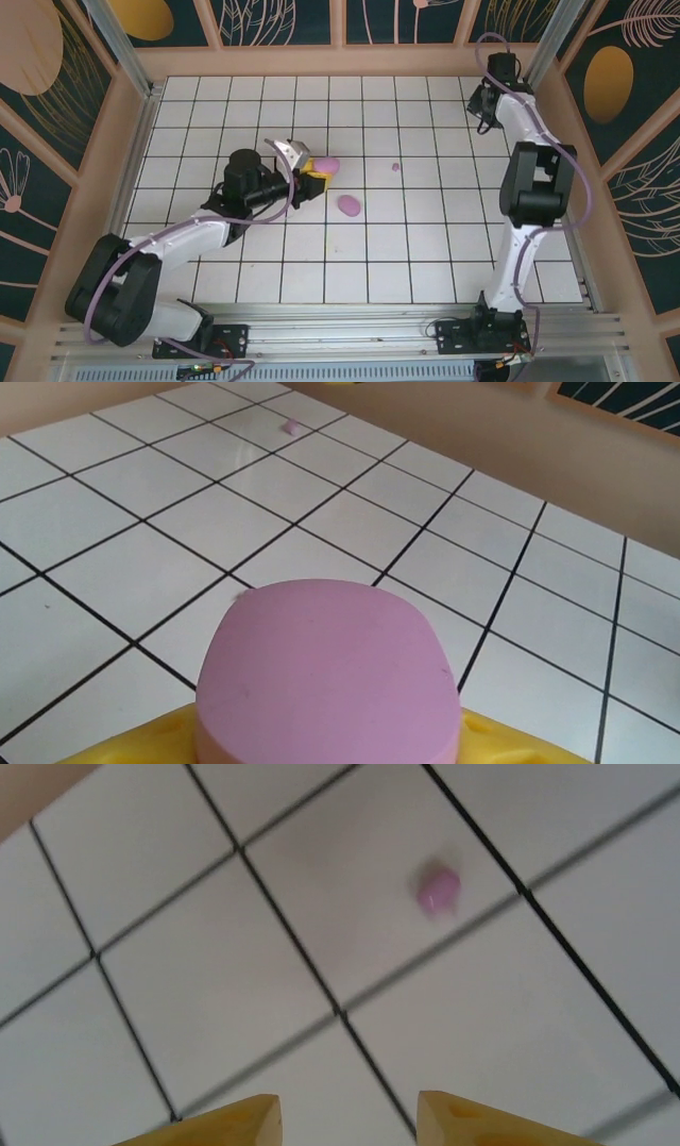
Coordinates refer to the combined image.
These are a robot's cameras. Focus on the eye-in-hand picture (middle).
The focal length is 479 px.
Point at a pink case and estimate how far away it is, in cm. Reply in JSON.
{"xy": [329, 708], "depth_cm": 6.5}
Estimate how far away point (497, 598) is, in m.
0.440
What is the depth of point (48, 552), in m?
0.376
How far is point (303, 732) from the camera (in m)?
0.061
